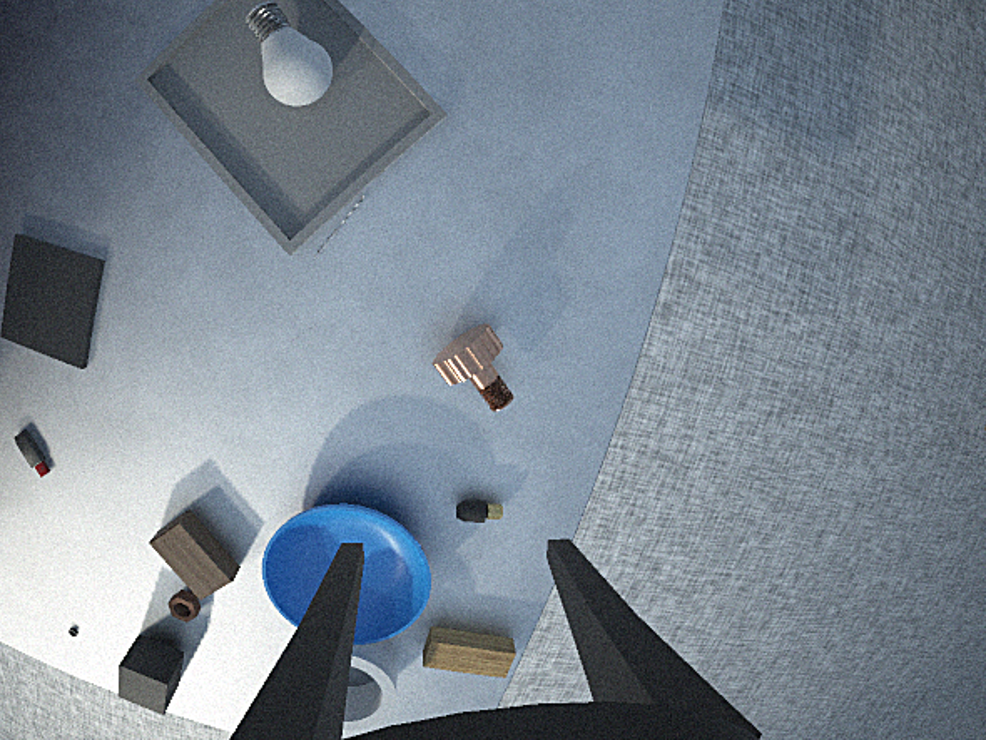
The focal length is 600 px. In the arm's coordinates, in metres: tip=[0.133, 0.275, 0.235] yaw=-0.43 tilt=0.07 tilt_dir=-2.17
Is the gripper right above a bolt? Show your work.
Bolt: at (475, 364)
Going straight down, the gripper lands at: (434, 331)
Offset right in the image ≈ 0.026 m
Offset up in the image ≈ -0.014 m
Image right, in the arm's axes = (cos(yaw), sin(yaw)) = (cos(-0.43), sin(-0.43)) = (0.909, -0.417)
Image up, in the arm's axes = (-sin(yaw), cos(yaw)) = (0.417, 0.909)
Move = offset right * image right + offset up * image up = 0.026 * (0.909, -0.417) + (-0.014) * (0.417, 0.909) = (0.018, -0.024) m
Goal = tip + move = (0.133, 0.275) + (0.018, -0.024) = (0.151, 0.251) m
Length of the move = sqrt(0.018^2 + (-0.024)^2) = 0.030 m
Lined up (within 0.02 m)? 0.030 >= 0.02, so no
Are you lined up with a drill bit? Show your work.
Drill bit: at (338, 229)
Going straight down, the gripper lands at: (434, 331)
Offset right in the image ≈ -0.070 m
Offset up in the image ≈ 0.075 m
Image right, in the arm's axes = (cos(yaw), sin(yaw)) = (cos(-0.43), sin(-0.43)) = (0.909, -0.417)
Image up, in the arm's axes = (-sin(yaw), cos(yaw)) = (0.417, 0.909)
Move = offset right * image right + offset up * image up = -0.070 * (0.909, -0.417) + 0.075 * (0.417, 0.909) = (-0.032, 0.097) m
Goal = tip + move = (0.133, 0.275) + (-0.032, 0.097) = (0.101, 0.372) m
Length of the move = sqrt((-0.032)^2 + 0.097^2) = 0.102 m
Lined up (within 0.02 m)? 0.102 >= 0.02, so no
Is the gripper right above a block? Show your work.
Block: at (194, 555)
Going straight down, the gripper lands at: (434, 331)
Offset right in the image ≈ -0.197 m
Offset up in the image ≈ -0.184 m
Image right, in the arm's axes = (cos(yaw), sin(yaw)) = (cos(-0.43), sin(-0.43)) = (0.909, -0.417)
Image up, in the arm's axes = (-sin(yaw), cos(yaw)) = (0.417, 0.909)
Move = offset right * image right + offset up * image up = -0.197 * (0.909, -0.417) + (-0.184) * (0.417, 0.909) = (-0.256, -0.085) m
Goal = tip + move = (0.133, 0.275) + (-0.256, -0.085) = (-0.123, 0.190) m
Length of the move = sqrt((-0.256)^2 + (-0.085)^2) = 0.270 m
Lined up (within 0.02 m)? 0.270 >= 0.02, so no
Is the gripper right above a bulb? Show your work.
Bulb: at (289, 57)
Going straight down, the gripper lands at: (434, 331)
Offset right in the image ≈ -0.095 m
Offset up in the image ≈ 0.190 m
Image right, in the arm's axes = (cos(yaw), sin(yaw)) = (cos(-0.43), sin(-0.43)) = (0.909, -0.417)
Image up, in the arm's axes = (-sin(yaw), cos(yaw)) = (0.417, 0.909)
Move = offset right * image right + offset up * image up = -0.095 * (0.909, -0.417) + 0.190 * (0.417, 0.909) = (-0.007, 0.212) m
Goal = tip + move = (0.133, 0.275) + (-0.007, 0.212) = (0.126, 0.487) m
Length of the move = sqrt((-0.007)^2 + 0.212^2) = 0.212 m
Lined up (within 0.02 m)? 0.212 >= 0.02, so no
